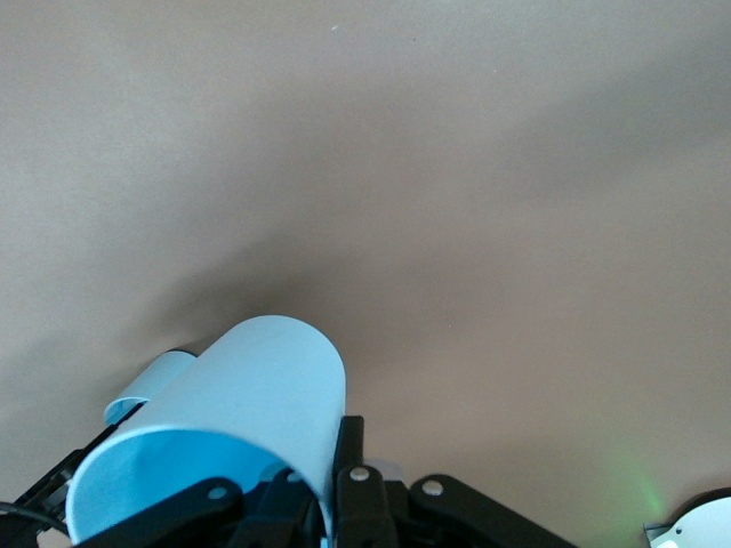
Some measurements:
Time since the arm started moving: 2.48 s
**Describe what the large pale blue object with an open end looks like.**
A hollow cylinder, like a cup

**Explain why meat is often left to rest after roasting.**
Resting helps the meat keep its juices when it is cut.

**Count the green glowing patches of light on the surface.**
There is one green patch of light.

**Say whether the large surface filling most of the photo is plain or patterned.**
Plain

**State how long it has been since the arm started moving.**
It has been 2.48 seconds since the arm started moving.

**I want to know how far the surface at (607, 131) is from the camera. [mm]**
338 mm or so.

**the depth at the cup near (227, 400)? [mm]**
It's roughly 116 mm from the lens.

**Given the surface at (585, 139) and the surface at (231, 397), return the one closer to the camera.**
The surface at (231, 397).

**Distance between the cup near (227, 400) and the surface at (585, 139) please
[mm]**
Looks like 335 mm.

